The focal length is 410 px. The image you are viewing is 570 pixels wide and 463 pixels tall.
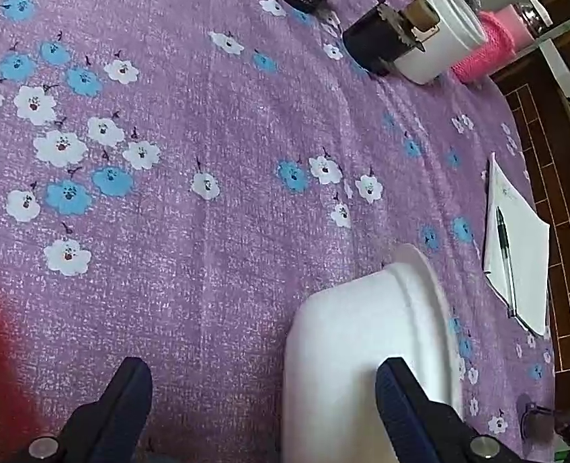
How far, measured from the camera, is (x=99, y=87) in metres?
0.207

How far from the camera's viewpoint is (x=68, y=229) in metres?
0.174

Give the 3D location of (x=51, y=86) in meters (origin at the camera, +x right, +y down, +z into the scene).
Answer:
(-0.125, -0.081, 0.188)

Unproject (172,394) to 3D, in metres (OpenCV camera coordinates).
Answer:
(-0.053, 0.077, 0.179)

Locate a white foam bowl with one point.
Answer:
(352,379)

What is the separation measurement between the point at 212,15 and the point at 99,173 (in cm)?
16.6

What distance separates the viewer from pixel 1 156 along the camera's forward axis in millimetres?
161

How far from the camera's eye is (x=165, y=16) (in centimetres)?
25.1

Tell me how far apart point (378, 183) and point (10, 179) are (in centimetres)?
26.4

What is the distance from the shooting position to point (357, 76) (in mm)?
374

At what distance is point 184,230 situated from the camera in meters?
0.212

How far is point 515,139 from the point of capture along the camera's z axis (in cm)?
64.9

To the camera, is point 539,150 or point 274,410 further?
point 539,150

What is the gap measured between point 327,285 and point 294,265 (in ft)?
0.091

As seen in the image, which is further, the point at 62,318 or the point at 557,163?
the point at 557,163

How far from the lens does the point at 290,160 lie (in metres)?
0.278

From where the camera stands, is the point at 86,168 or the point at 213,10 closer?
the point at 86,168

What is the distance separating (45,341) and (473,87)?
2.217ft
